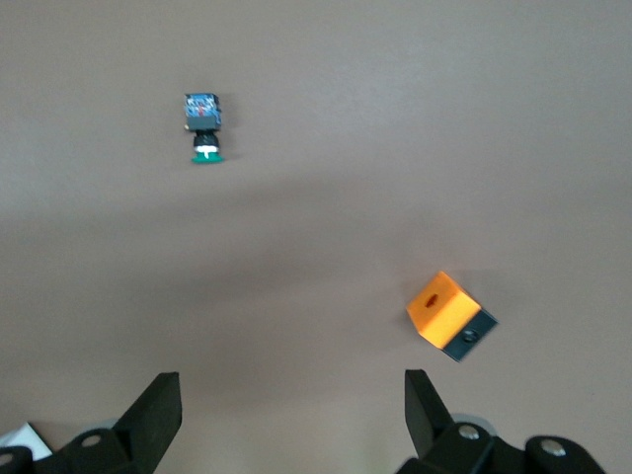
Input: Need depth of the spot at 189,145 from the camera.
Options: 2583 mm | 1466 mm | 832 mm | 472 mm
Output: 472 mm
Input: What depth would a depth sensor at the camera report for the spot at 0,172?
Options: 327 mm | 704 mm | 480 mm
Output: 480 mm
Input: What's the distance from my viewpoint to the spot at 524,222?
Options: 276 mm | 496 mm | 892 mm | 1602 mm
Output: 496 mm
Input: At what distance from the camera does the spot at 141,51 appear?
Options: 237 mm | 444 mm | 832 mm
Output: 444 mm
